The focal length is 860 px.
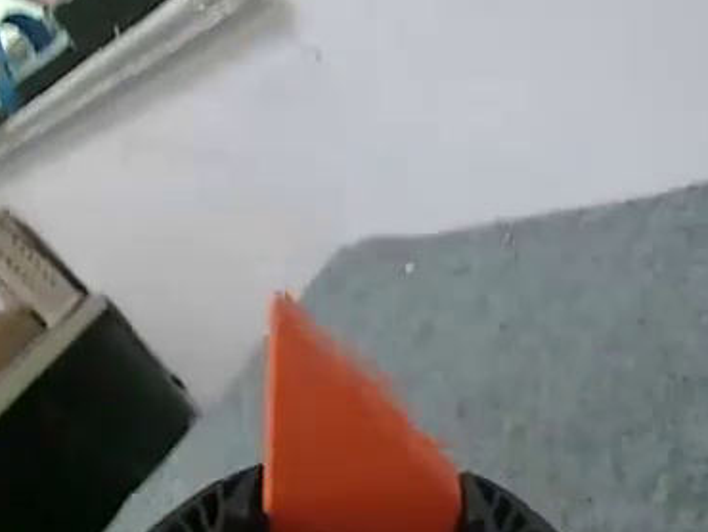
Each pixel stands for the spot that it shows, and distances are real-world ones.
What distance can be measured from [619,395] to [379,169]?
1.348 feet

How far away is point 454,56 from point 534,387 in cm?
28.4

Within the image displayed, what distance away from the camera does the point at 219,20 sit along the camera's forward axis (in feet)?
2.620

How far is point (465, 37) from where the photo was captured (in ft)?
2.162

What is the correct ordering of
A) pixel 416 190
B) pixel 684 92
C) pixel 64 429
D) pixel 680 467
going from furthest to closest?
1. pixel 64 429
2. pixel 416 190
3. pixel 684 92
4. pixel 680 467

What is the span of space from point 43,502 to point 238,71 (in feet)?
3.348

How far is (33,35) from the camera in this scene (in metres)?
1.122

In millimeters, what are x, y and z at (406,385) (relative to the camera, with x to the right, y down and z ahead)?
(38, 86, 617)

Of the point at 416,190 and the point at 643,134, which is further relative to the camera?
the point at 416,190

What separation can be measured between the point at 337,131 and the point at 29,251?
79.4 centimetres

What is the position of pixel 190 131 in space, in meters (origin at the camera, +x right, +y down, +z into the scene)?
(-0.179, -0.147, 0.971)

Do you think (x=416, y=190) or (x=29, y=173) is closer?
(x=416, y=190)

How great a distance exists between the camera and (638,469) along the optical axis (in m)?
0.419

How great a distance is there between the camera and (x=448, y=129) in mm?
735

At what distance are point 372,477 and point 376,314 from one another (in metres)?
0.616

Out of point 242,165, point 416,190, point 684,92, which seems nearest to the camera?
point 684,92

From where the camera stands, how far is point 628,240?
0.582 meters

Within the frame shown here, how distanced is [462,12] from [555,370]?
282 millimetres

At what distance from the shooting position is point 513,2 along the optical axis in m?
0.613

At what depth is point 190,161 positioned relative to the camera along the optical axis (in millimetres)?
1018

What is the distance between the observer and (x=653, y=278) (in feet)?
1.746

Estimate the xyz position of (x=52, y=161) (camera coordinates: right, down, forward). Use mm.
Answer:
(-416, -143, 1232)
